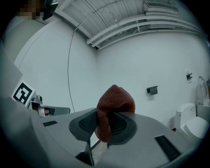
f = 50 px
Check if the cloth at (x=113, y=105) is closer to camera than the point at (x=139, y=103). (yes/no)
yes
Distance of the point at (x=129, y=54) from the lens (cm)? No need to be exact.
Estimated at 99 centimetres.
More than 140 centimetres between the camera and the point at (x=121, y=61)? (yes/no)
no
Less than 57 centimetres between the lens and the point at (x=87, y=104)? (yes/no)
no
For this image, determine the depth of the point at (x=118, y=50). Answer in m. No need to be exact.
1.14 metres from the camera.
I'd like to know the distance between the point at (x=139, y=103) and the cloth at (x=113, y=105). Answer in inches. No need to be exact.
Close to 39 inches.
